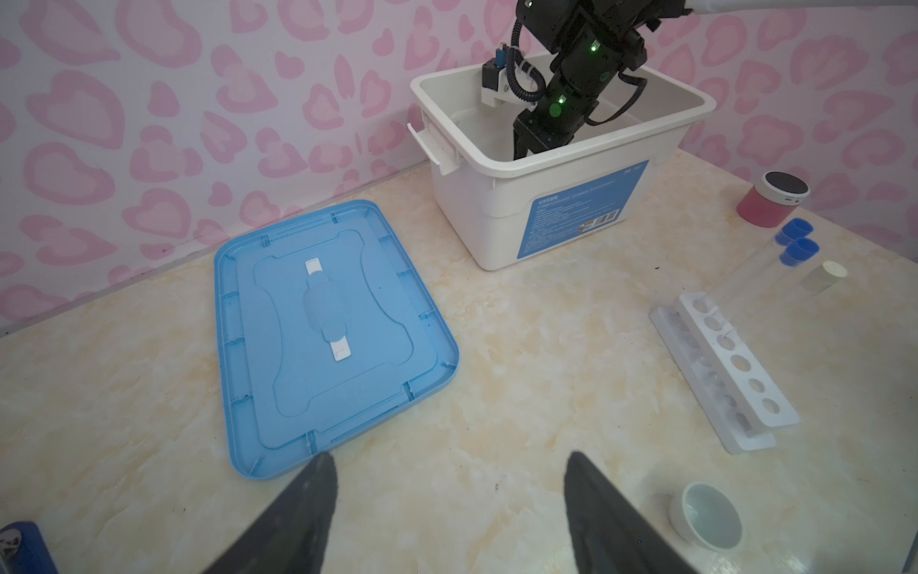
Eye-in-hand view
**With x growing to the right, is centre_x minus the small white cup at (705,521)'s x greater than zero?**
No

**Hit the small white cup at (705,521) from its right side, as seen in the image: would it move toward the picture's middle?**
Yes

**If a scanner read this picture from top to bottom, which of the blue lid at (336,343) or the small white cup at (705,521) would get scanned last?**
The small white cup

